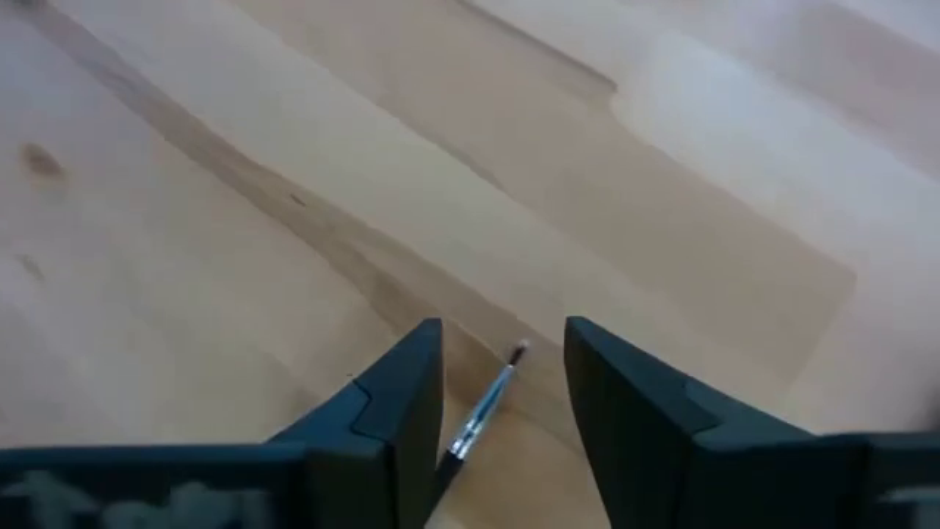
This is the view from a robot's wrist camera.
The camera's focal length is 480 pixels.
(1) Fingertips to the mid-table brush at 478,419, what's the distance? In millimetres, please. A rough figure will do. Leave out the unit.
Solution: 45
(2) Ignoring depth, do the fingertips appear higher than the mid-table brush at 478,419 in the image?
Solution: yes
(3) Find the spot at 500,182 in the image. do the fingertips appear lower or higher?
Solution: lower
